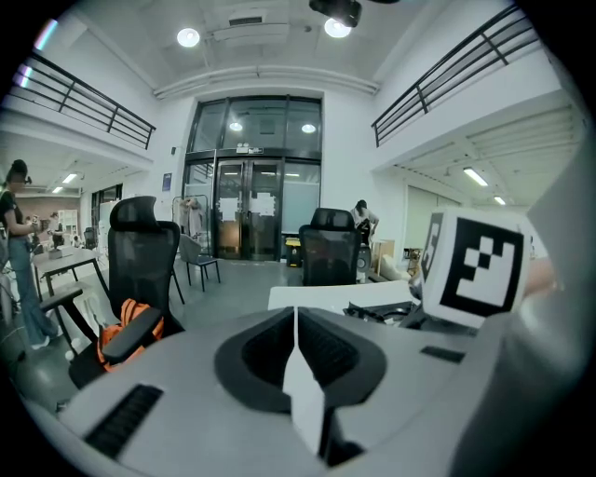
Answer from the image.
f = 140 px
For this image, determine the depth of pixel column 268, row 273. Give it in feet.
8.9
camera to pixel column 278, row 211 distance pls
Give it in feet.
10.6
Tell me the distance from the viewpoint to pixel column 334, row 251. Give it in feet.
3.6
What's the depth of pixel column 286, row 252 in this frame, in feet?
11.0
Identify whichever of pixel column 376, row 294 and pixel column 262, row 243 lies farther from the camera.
pixel column 262, row 243
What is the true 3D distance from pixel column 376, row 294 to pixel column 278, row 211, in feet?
9.7
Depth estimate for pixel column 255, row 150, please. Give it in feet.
9.6
